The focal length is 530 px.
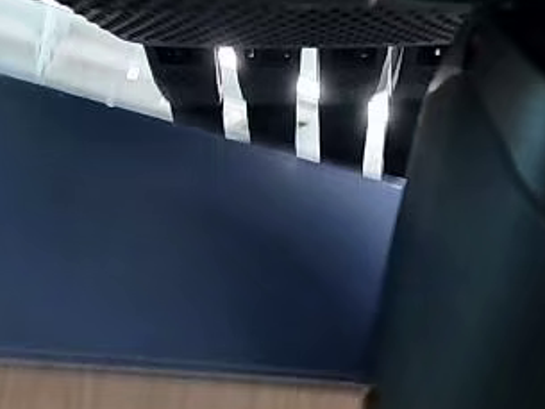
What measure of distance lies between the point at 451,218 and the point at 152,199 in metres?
0.044

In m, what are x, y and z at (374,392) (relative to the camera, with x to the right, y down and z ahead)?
(0.014, 0.026, 0.073)

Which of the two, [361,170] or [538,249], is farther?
[361,170]

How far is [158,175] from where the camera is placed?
0.267ft

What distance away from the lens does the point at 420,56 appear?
91 millimetres

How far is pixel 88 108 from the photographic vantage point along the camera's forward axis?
0.261 ft

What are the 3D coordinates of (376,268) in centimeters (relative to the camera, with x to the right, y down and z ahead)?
(1.8, 1.1, 9.2)

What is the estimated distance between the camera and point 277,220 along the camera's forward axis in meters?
0.088

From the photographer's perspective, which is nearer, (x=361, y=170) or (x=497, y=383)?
(x=497, y=383)

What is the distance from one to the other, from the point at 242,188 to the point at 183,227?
12 millimetres

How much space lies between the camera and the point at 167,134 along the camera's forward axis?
8.3 centimetres

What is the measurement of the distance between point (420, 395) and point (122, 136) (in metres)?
0.054

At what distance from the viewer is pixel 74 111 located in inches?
3.10

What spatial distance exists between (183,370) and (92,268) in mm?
19

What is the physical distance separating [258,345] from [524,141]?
50 mm

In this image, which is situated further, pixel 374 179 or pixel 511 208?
pixel 374 179

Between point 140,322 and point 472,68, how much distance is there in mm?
55

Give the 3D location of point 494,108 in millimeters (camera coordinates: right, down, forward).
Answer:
(21, -9, 50)

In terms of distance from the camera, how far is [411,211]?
0.209 ft

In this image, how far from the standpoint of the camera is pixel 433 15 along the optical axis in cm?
6.5

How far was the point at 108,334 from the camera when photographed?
0.075 meters
